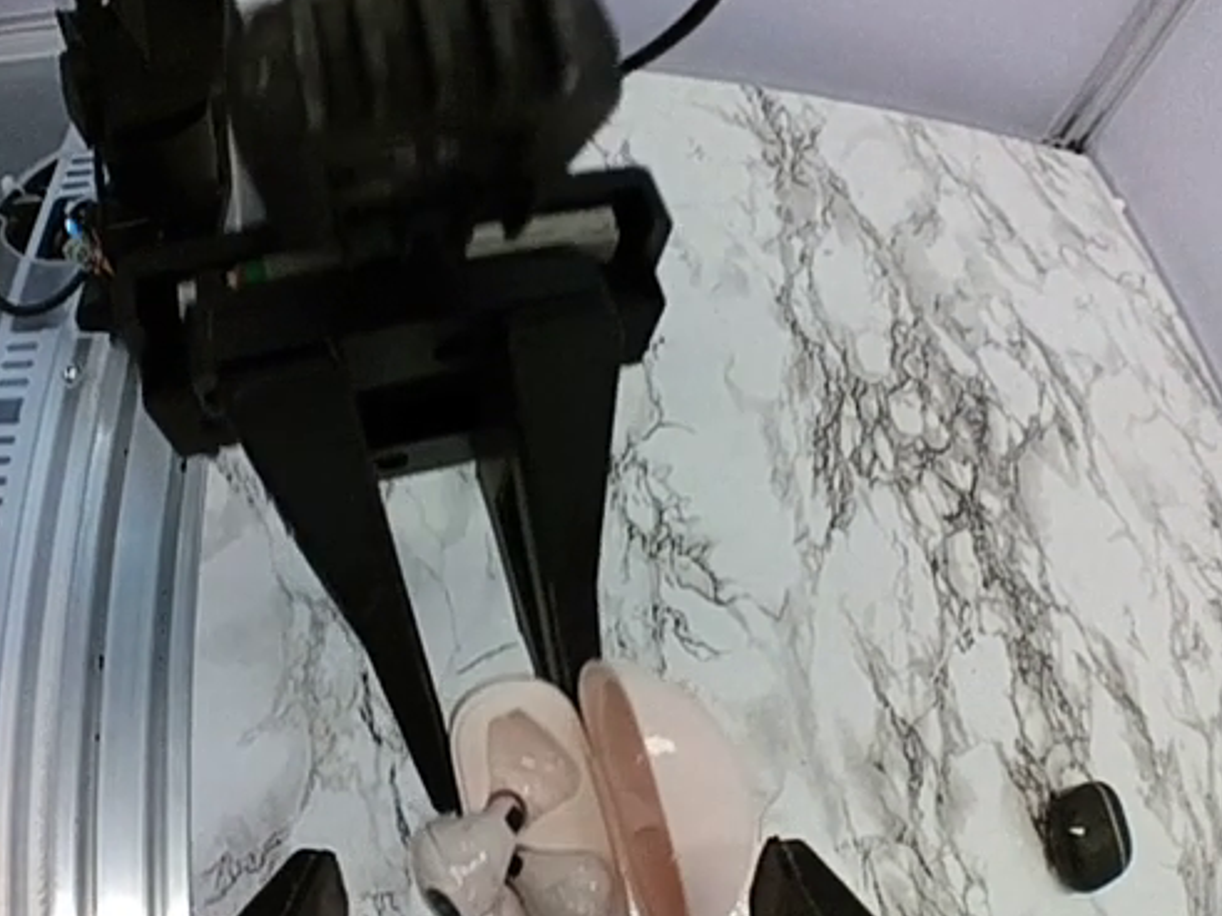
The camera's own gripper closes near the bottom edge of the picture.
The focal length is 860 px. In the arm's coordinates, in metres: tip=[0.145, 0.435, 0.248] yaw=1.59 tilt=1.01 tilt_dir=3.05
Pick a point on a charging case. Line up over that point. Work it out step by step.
Charging case: at (660, 805)
Going straight down, the gripper lands at: (527, 898)
Error right in the image ≈ 0.015 m
Error up in the image ≈ 0.013 m
Image right, in the arm's axes = (cos(yaw), sin(yaw)) = (cos(1.59), sin(1.59)) = (-0.019, 1.000)
Image up, in the arm's axes = (-sin(yaw), cos(yaw)) = (-1.000, -0.019)
Move = error right · image right + error up · image up = 0.015 · (-0.019, 1.000) + 0.013 · (-1.000, -0.019) = (-0.013, 0.015) m
New position = tip + move = (0.145, 0.435) + (-0.013, 0.015) = (0.132, 0.450) m
Distance to move = √((-0.013)² + 0.015²) = 0.01985 m
Lined up to begin with (within 0.02 m)? 0.01985 < 0.02, so yes
